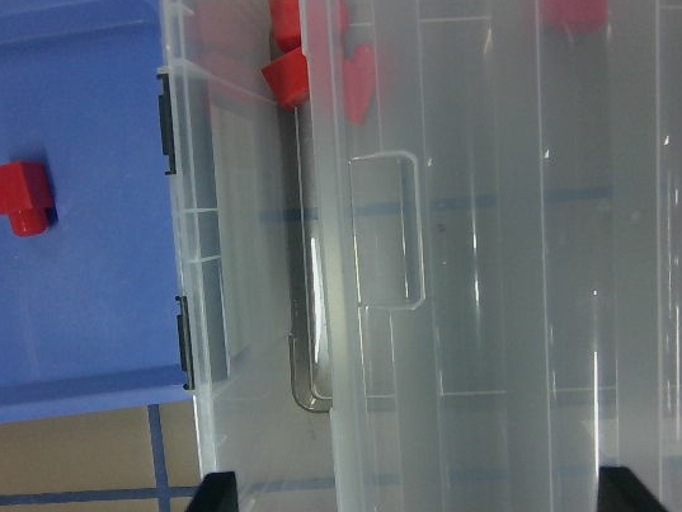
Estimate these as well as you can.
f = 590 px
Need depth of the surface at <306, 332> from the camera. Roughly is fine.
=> 49 cm.
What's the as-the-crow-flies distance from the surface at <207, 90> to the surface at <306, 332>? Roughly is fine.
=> 22 cm.
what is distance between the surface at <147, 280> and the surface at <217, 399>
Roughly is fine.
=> 20 cm.
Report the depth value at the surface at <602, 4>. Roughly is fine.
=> 44 cm.
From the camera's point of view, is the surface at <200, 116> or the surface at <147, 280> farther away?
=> The surface at <147, 280>.
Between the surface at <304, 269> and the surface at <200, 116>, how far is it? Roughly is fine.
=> 19 cm.
